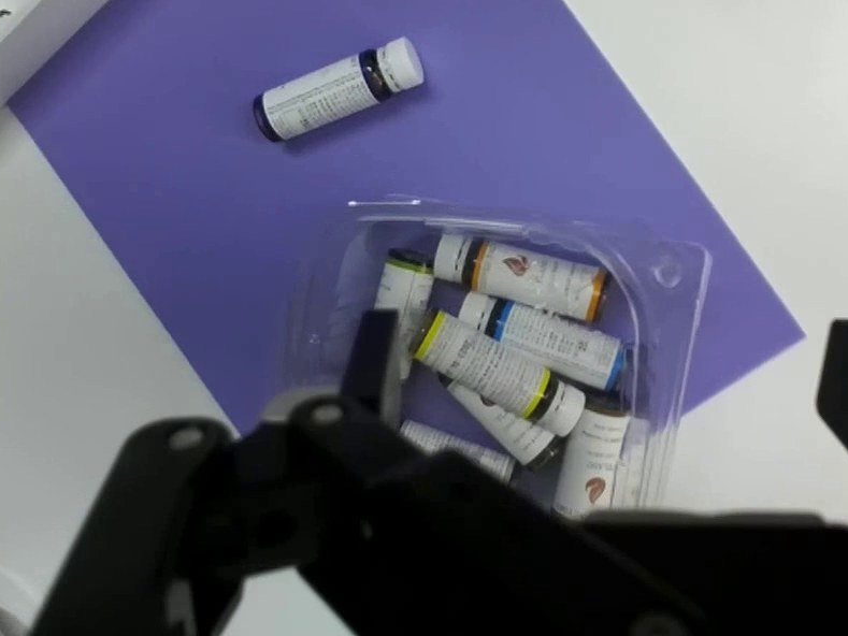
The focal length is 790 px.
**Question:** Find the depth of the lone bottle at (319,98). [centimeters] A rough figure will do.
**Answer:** Roughly 35 centimeters.

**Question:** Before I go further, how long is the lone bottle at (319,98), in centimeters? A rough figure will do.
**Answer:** It measures roughly 8 centimeters.

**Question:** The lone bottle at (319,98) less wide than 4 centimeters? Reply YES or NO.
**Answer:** YES

